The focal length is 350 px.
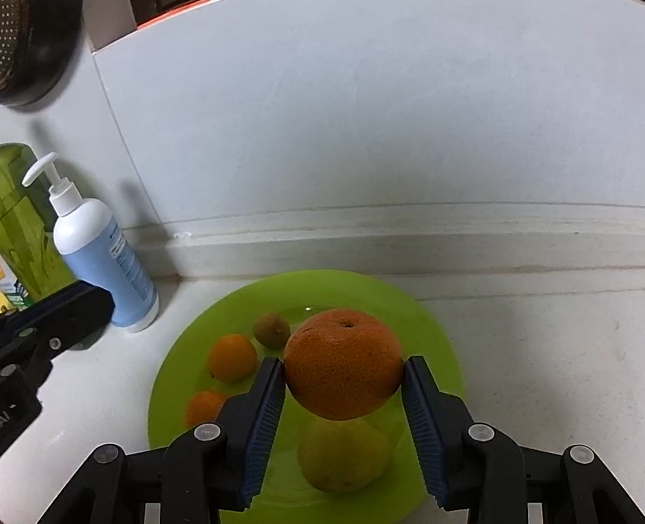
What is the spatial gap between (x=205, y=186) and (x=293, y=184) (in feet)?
0.27

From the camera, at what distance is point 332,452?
0.16 meters

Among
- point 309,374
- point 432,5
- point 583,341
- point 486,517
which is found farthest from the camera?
point 583,341

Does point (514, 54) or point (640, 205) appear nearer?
point (514, 54)

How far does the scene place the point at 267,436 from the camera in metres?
0.09

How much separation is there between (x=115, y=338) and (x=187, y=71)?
0.26 metres

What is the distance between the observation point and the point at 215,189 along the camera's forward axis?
0.30m

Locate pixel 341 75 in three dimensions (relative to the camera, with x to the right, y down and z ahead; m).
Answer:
(0.012, -0.127, 0.217)

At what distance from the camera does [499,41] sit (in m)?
0.18

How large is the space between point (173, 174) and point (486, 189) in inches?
10.57

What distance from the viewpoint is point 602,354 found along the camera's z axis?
20.3 cm

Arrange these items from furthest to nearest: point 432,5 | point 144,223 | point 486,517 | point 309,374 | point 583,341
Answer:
point 144,223, point 583,341, point 432,5, point 309,374, point 486,517

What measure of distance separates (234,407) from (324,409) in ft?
0.11

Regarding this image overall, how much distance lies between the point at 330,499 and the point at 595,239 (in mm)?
295

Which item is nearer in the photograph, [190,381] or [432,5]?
[432,5]

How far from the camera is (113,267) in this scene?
268 mm

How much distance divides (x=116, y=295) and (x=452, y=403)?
294 mm

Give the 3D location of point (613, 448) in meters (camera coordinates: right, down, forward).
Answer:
(0.192, 0.124, 0.149)

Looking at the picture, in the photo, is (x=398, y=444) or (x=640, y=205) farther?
(x=640, y=205)

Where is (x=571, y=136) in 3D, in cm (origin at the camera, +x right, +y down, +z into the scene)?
(18.8, -9.8, 20.7)

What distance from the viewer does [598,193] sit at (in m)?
0.23

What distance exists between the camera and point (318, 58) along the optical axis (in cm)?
21.0

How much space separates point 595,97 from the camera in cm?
18.1
